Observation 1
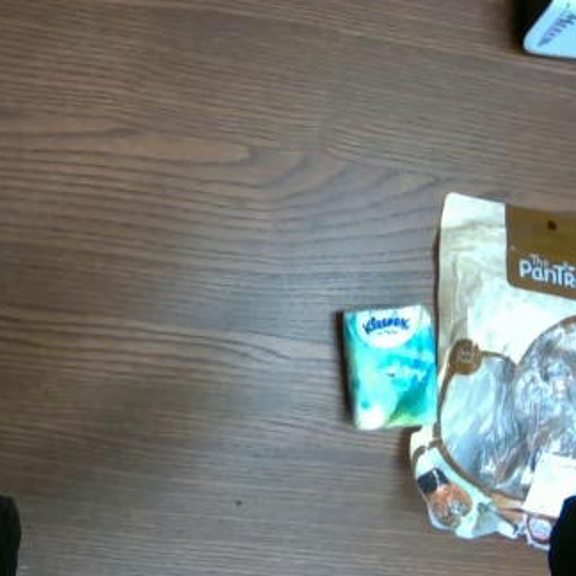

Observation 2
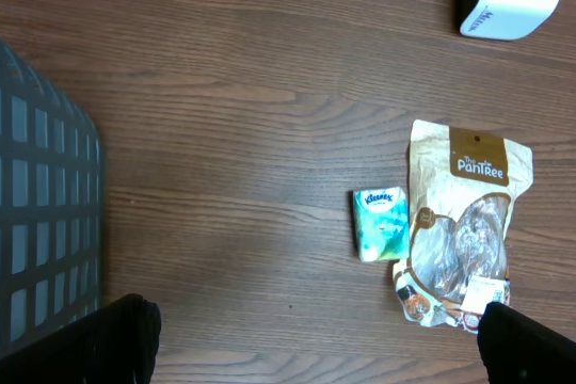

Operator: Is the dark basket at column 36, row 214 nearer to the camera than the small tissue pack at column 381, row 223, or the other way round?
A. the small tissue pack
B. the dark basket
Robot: B. the dark basket
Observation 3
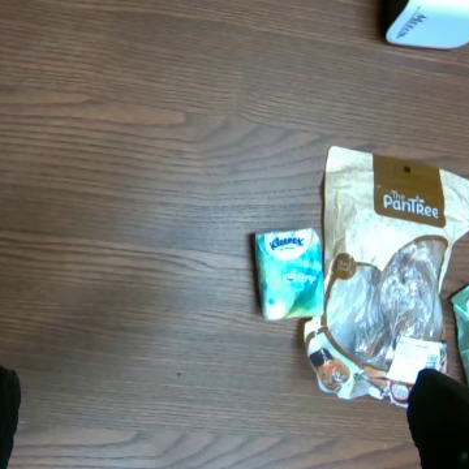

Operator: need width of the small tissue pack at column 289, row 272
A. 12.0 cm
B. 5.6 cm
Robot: B. 5.6 cm
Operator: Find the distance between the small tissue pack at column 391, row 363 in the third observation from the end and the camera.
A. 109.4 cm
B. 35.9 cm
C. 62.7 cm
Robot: B. 35.9 cm
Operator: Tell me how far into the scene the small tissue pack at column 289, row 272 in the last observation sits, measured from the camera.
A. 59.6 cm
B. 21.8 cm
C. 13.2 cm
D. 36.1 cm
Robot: D. 36.1 cm
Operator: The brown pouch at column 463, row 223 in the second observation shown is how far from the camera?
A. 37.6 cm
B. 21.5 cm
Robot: A. 37.6 cm
